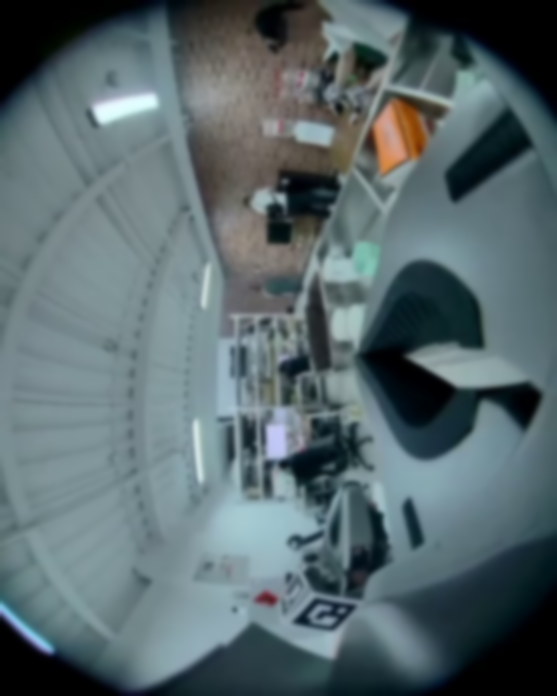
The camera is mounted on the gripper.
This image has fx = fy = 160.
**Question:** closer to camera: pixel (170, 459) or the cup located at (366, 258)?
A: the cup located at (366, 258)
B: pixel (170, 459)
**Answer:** A

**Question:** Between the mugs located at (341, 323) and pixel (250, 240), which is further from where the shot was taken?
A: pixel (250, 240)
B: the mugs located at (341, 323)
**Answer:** A

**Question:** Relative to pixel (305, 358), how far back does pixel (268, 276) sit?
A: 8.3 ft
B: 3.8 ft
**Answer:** A

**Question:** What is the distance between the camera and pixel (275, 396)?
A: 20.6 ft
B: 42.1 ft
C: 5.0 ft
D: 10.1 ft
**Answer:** D

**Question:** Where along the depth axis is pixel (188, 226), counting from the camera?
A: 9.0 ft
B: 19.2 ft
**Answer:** A

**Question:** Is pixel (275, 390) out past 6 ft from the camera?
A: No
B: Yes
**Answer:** B

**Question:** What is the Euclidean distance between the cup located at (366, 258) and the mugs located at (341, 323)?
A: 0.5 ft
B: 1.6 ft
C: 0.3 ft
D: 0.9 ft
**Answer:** A

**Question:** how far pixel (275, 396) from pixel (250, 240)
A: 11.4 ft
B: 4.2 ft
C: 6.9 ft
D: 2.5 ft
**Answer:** A

